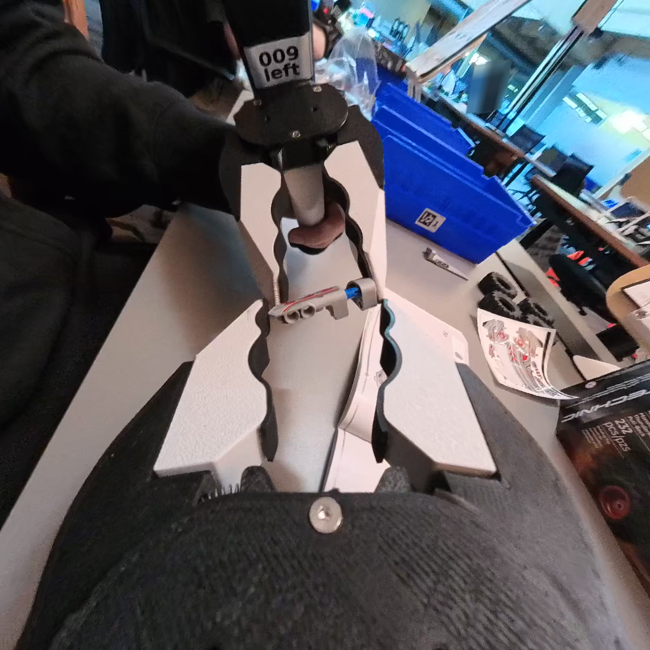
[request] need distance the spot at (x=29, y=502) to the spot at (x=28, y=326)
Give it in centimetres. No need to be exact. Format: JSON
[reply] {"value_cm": 12}
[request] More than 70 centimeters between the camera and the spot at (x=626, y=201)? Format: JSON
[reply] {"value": true}
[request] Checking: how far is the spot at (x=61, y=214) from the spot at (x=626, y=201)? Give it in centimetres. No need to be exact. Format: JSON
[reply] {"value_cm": 233}
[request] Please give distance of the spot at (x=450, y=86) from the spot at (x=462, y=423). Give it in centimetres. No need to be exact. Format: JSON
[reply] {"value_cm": 525}
